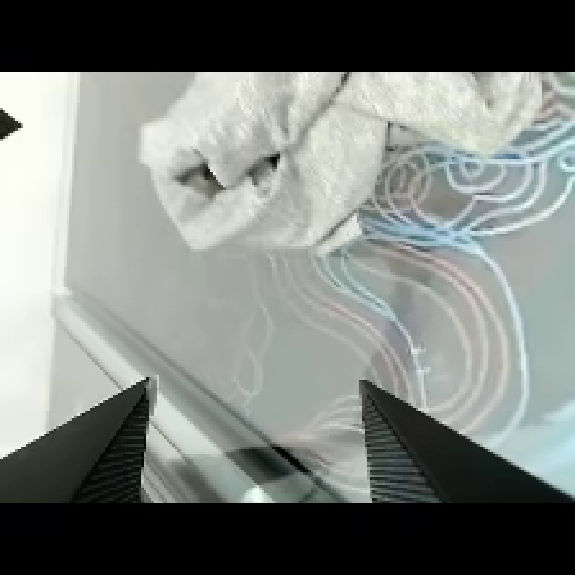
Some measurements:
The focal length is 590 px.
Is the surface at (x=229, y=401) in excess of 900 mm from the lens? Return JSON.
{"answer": false}
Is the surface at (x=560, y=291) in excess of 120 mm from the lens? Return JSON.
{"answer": true}
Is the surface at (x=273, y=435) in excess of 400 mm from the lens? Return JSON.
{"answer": true}
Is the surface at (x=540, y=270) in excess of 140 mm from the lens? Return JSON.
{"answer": true}
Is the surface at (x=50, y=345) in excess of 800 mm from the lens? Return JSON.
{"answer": true}
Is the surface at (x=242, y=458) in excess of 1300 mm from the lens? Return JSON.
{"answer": false}
